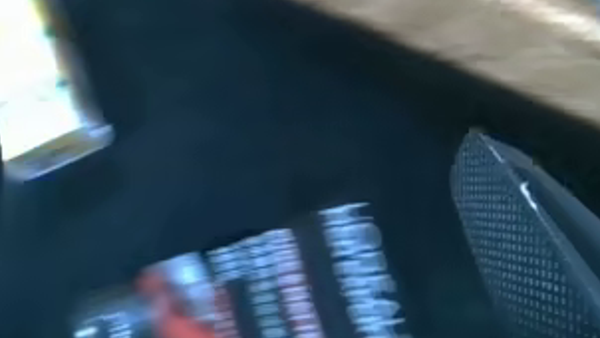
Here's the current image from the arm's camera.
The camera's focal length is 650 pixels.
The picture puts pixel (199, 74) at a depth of 0.282 m.
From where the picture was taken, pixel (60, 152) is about 0.258 m away.
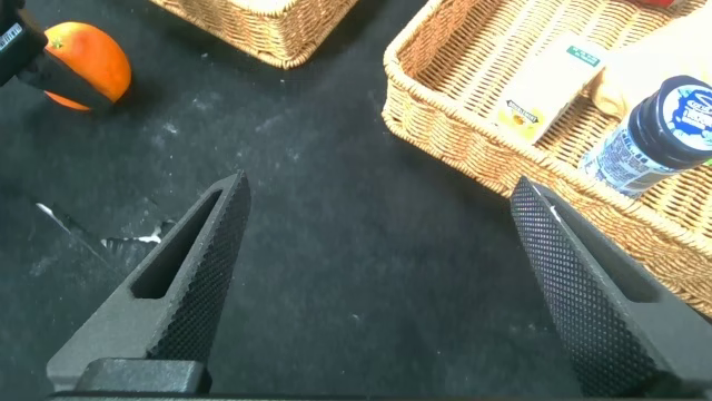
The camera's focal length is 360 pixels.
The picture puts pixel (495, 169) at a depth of 0.271 m.
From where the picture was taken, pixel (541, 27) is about 0.343 m away.
